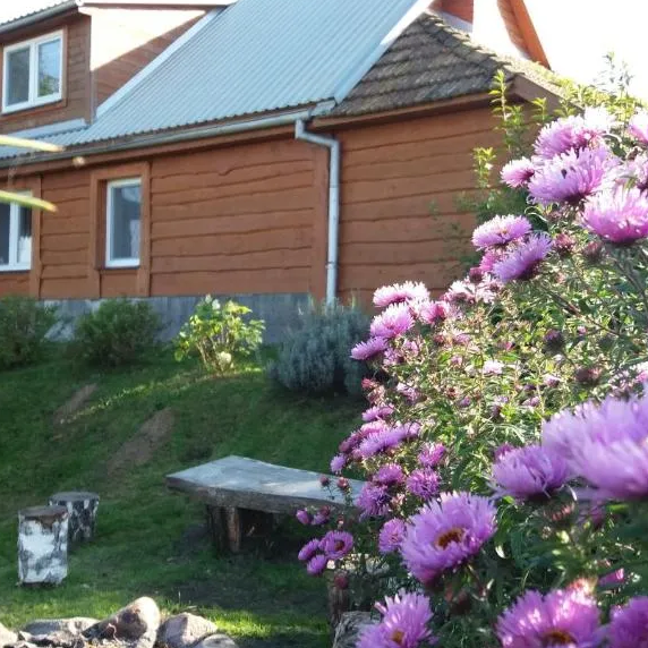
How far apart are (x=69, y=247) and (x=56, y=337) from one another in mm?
1466

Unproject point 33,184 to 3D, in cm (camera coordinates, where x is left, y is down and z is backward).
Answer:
(452, -217, -1534)

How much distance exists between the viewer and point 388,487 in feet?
11.2

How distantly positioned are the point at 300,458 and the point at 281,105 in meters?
5.29

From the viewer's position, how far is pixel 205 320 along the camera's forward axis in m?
10.3

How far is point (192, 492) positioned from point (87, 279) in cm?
879

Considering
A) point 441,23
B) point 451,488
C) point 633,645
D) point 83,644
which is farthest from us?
point 441,23

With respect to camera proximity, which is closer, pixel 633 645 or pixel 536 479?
pixel 633 645

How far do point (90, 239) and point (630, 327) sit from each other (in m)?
12.6

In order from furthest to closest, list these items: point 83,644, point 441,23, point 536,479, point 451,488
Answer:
point 441,23, point 83,644, point 451,488, point 536,479

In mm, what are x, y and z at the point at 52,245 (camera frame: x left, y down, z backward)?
(4123, -1196, -14995)

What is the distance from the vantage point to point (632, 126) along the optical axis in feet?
6.97

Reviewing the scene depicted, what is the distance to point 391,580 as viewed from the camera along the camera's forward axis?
12.1 ft

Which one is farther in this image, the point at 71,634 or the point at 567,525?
the point at 71,634

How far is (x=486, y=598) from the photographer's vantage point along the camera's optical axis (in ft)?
5.19

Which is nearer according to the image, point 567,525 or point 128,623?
point 567,525

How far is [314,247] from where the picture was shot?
11.7 m

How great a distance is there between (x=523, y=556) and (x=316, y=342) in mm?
6844

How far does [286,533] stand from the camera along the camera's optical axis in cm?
641

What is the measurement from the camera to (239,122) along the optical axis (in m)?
11.9

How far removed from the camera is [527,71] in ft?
33.4

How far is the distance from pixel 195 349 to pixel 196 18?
7958 mm

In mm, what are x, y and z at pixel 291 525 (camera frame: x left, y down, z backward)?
(213, 1324, -6500)
